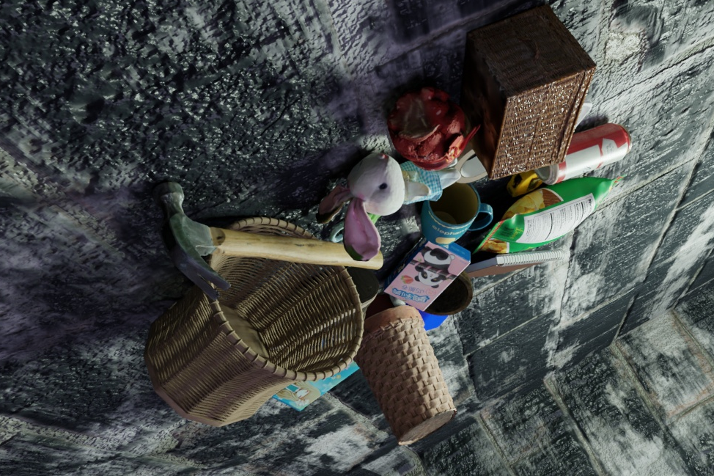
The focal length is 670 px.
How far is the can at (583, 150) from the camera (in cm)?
111.6
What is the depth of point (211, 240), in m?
0.819
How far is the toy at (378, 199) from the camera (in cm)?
88.9
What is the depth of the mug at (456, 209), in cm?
104.6
